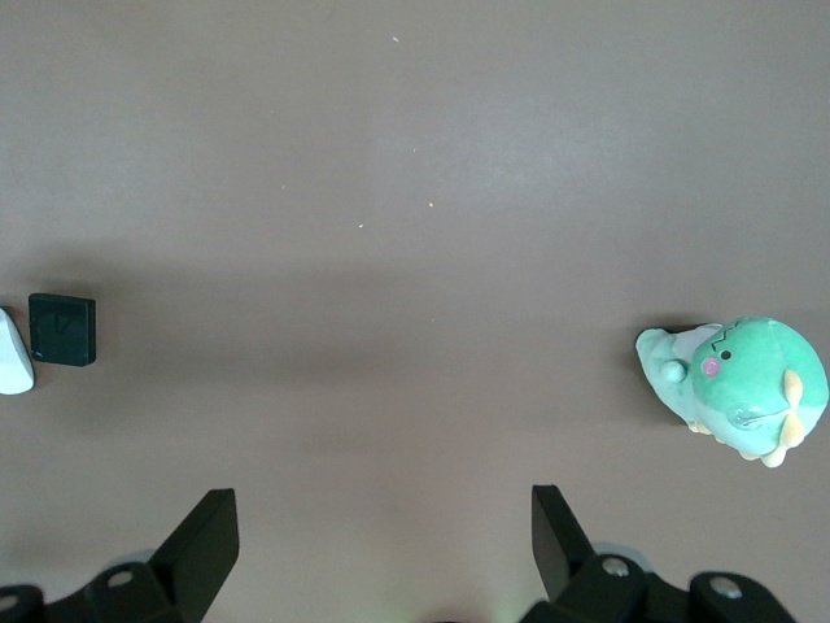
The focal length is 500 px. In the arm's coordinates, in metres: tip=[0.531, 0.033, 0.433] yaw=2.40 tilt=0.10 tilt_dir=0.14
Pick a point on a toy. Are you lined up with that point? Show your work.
Toy: pixel (745, 382)
Going straight down, the gripper lands at: (429, 292)
Gap right in the picture ≈ 0.275 m
Gap up in the picture ≈ -0.053 m
Picture right, in the arm's axes = (cos(yaw), sin(yaw)) = (cos(2.40), sin(2.40)) = (-0.737, 0.675)
Picture up, in the arm's axes = (-sin(yaw), cos(yaw)) = (-0.675, -0.737)
Move = gap right × picture right + gap up × picture up = 0.275 × (-0.737, 0.675) + (-0.053) × (-0.675, -0.737) = (-0.167, 0.225) m
New position = tip + move = (0.531, 0.033) + (-0.167, 0.225) = (0.364, 0.258) m
Length of the move = √((-0.167)² + 0.225²) = 0.280 m
Lined up (within 0.02 m)? 0.280 ≥ 0.02, so no
